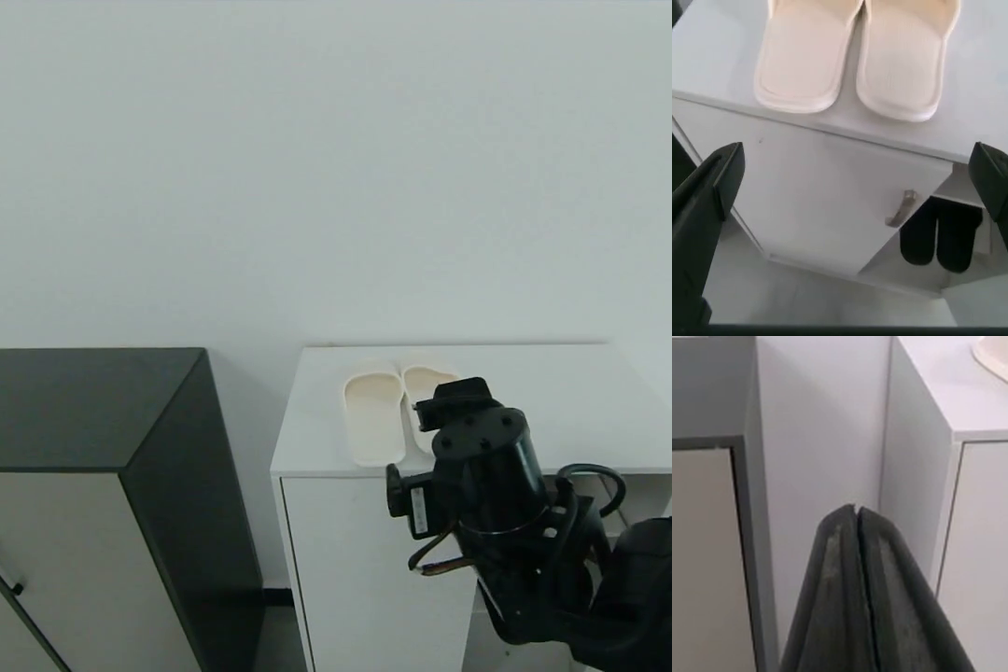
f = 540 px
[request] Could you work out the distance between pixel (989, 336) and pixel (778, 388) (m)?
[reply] 0.280 metres
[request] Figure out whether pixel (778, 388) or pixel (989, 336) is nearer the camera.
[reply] pixel (989, 336)
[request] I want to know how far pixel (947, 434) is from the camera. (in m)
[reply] 0.490 metres
